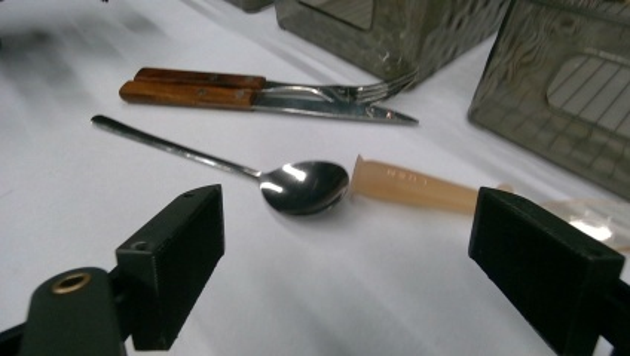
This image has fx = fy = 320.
Q1. Say which is more distant from the camera: the shiny silver spoon near 303,184 or the knife near 225,97. Tell me briefly.
A1. The knife, it's more distant.

Q2. Which of the pale peach handle near 412,184 and the fork near 225,77 is at the front, depth-wise? Tell me briefly.
A2. That would be the pale peach handle.

Q3. Estimate depth: the worktop near 372,297. Tell me briefly.
A3. 136 mm.

